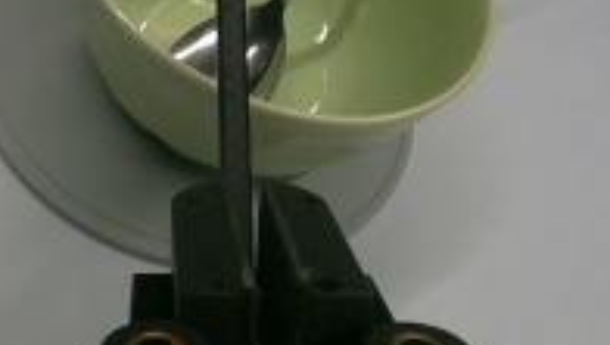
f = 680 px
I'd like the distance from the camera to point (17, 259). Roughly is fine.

About 7 inches.

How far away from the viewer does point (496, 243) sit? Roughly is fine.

About 10 inches.

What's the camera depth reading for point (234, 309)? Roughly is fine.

About 3 inches.

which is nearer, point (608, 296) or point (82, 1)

Point (82, 1).

